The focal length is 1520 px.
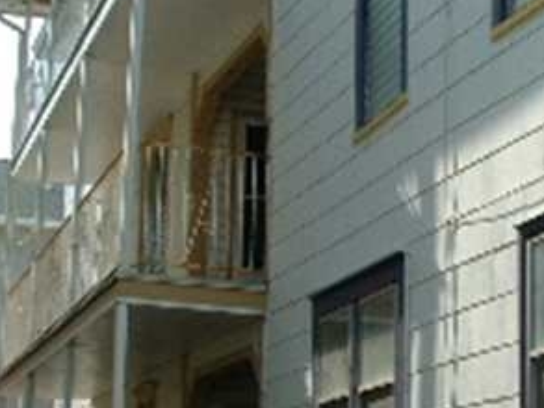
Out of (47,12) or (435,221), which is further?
(47,12)

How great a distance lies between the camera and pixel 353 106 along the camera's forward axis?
11.5 meters

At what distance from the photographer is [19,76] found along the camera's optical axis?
822 inches

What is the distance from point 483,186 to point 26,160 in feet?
37.6

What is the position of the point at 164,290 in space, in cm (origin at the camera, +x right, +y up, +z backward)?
(-88, -71, -1251)

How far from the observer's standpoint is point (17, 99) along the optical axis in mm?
20659

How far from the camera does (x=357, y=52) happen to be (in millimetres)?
11517

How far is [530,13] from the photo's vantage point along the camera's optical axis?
8569 millimetres

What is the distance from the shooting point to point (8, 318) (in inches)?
759

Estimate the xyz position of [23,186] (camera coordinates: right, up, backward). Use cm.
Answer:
(-488, 33, -3034)

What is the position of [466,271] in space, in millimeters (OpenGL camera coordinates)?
(1177, -408, -9111)

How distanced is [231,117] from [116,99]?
2.31 m

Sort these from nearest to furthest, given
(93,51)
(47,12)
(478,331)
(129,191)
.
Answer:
1. (478,331)
2. (129,191)
3. (93,51)
4. (47,12)

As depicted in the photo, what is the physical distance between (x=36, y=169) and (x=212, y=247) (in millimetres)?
7132

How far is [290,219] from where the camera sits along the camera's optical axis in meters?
12.7

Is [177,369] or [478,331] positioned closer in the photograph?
[478,331]

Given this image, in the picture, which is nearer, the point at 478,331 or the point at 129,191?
the point at 478,331

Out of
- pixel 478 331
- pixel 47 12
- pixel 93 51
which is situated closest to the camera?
pixel 478 331

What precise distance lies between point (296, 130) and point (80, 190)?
3.06 metres

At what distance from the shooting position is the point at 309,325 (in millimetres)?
11887

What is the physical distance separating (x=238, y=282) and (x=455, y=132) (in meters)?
3.94

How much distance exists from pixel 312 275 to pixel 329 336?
62cm

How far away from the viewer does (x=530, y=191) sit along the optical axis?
8384 mm
